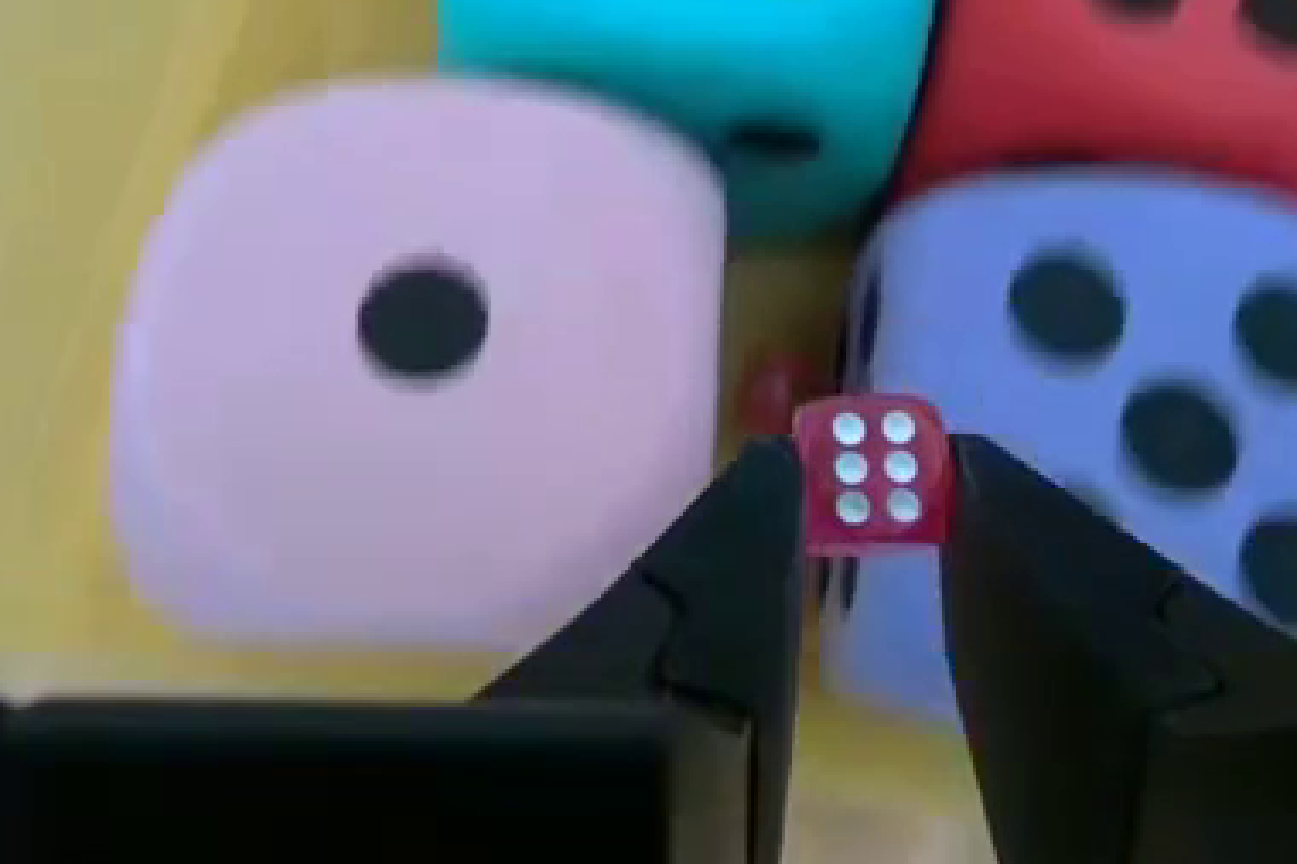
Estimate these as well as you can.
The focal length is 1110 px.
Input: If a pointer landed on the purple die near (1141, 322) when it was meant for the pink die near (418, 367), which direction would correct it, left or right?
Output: Left
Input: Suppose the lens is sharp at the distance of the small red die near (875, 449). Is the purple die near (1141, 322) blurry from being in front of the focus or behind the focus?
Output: Behind the focus
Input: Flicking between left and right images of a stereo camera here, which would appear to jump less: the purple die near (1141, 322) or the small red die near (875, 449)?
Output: The purple die
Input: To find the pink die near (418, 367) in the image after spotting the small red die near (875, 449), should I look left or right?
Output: Left
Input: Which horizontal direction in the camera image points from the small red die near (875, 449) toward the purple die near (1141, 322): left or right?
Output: Right
